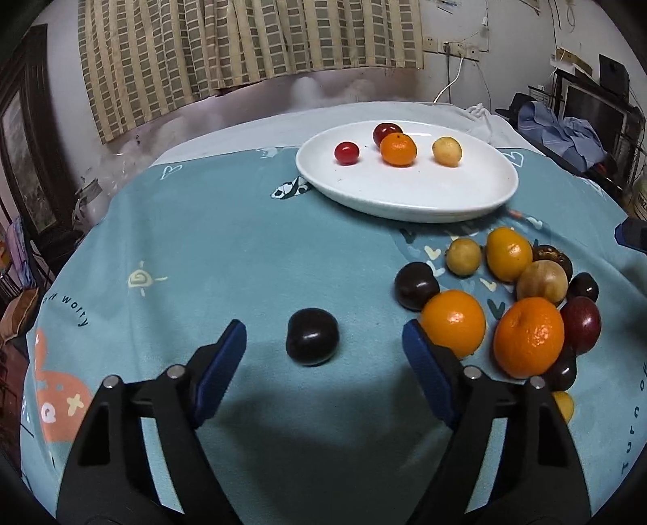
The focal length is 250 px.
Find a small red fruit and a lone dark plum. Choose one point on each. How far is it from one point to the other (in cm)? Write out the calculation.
Small red fruit: at (346, 153), depth ≈ 27.8 cm
Lone dark plum: at (311, 337), depth ≈ 12.1 cm
Offset across the image ≈ 16.7 cm
Depth offset = 27.8 - 12.1 = 15.7 cm
Distance = √(offset across the image² + depth offset²) = √(16.7² + 15.7²) = 22.9 cm
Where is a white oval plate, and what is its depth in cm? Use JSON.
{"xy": [464, 198], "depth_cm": 22.0}
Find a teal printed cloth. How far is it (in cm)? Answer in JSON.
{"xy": [226, 242], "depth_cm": 21.5}
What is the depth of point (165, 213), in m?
0.270
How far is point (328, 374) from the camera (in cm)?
12.6
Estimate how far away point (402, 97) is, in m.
0.925
